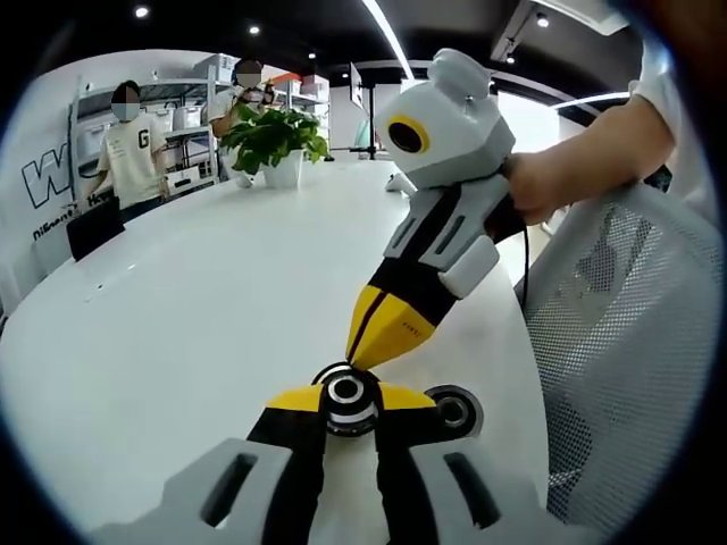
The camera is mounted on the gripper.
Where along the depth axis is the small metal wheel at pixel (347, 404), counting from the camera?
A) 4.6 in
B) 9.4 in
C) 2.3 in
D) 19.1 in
A
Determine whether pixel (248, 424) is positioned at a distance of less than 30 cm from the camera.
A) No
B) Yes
B
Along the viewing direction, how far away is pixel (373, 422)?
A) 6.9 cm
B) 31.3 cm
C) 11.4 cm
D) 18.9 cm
C
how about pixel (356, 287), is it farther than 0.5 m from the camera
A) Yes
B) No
B
